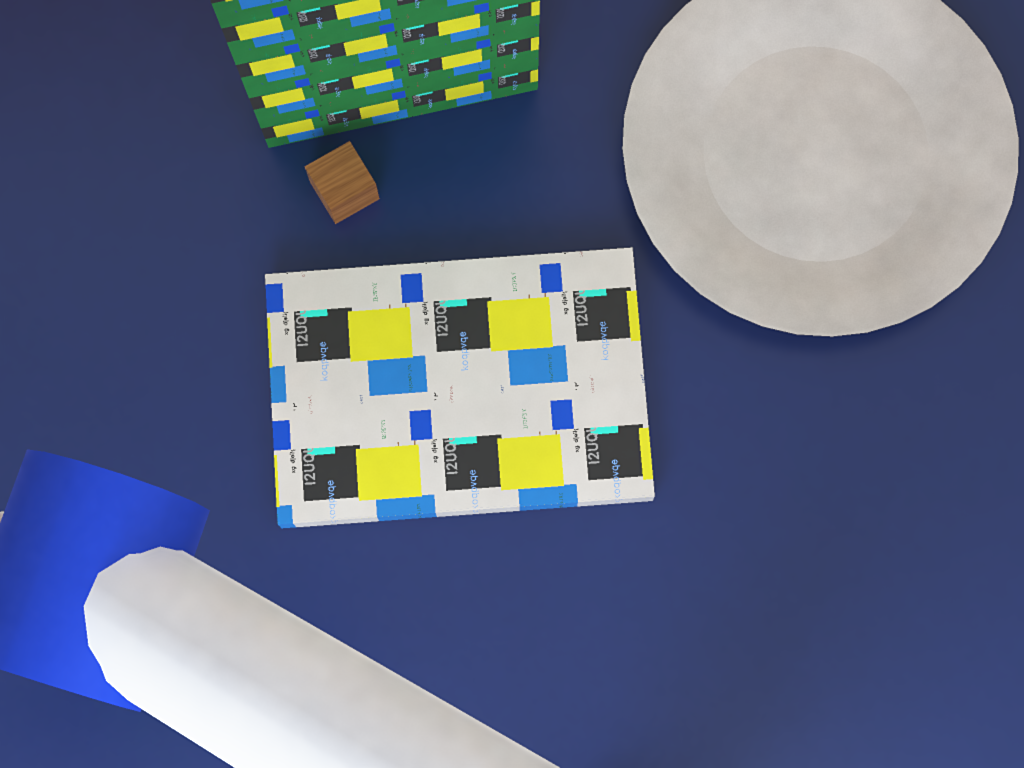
Query: Let me know the depth of point <616, 738>. Don't use digits.
Result: One hundred twenty-seven centimetres.
Query: Let me know the depth of the plate at <821, 157>. Don't use digits.
Result: One hundred thirty-four centimetres.
Query: Let me know the depth of the cube at <342, 182>. Don't use digits.
Result: One hundred thirty-one centimetres.
Query: Let me know the depth of the book at <457, 388>. Don't use digits.
Result: One hundred twenty-nine centimetres.
